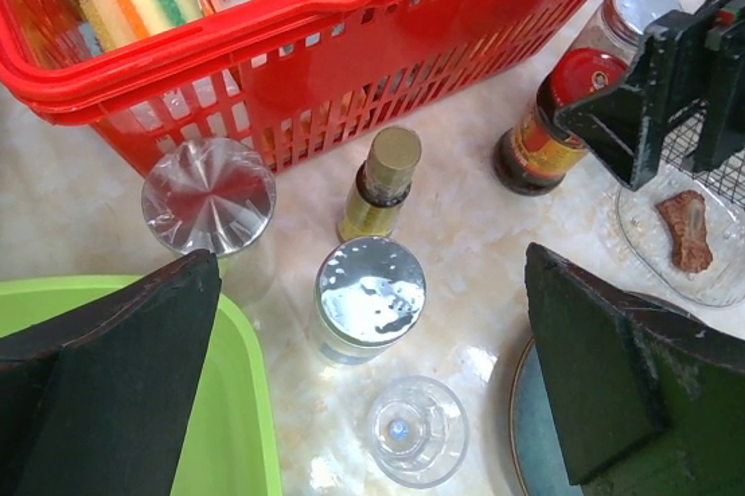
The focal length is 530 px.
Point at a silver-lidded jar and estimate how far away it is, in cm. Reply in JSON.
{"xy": [369, 289], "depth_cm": 27.1}
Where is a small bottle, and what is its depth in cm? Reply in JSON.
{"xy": [534, 155], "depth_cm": 41.6}
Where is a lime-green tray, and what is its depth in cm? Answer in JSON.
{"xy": [229, 475], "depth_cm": 35.1}
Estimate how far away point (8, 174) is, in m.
0.419
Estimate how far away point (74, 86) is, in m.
0.193
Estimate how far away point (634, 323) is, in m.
0.089
